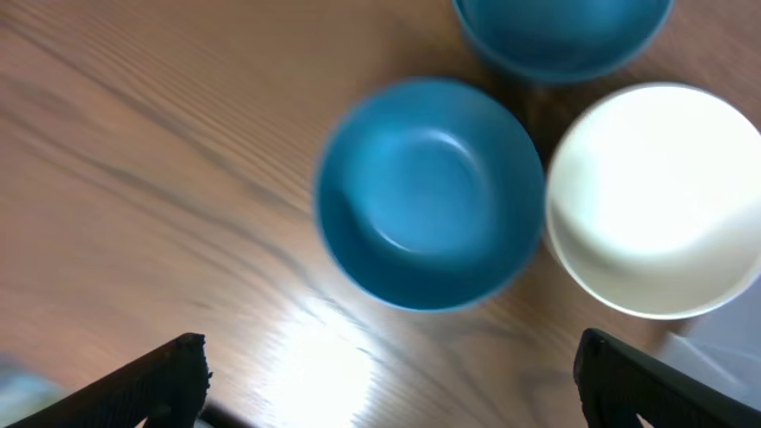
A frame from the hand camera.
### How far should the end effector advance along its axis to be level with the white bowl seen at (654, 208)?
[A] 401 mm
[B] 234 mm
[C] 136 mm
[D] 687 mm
B

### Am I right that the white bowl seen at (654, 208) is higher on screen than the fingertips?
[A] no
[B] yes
B

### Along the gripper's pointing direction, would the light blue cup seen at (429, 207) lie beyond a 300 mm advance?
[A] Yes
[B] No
B

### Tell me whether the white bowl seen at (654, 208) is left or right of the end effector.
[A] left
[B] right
B

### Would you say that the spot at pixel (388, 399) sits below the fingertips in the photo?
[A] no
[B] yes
B

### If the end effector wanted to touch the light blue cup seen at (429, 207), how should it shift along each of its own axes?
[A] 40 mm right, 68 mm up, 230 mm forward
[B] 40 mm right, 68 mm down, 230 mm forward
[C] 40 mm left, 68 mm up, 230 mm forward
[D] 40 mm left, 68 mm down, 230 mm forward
B

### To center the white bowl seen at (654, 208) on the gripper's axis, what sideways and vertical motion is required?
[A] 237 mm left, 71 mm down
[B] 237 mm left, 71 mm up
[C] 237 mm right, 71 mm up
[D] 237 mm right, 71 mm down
D

